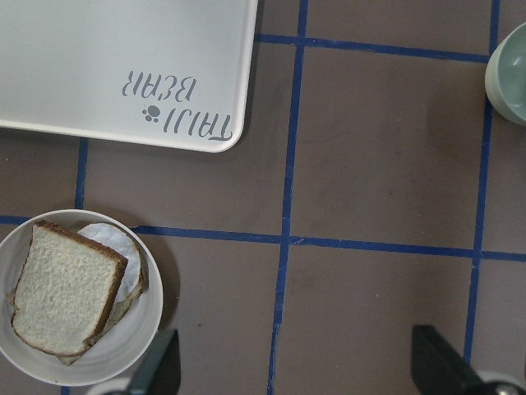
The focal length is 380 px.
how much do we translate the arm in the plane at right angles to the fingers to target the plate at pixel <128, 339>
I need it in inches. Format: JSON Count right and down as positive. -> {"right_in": -6.7, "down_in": 5.4}
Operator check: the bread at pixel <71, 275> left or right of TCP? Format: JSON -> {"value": "left"}
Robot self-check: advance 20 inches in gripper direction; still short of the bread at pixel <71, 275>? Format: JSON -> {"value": false}
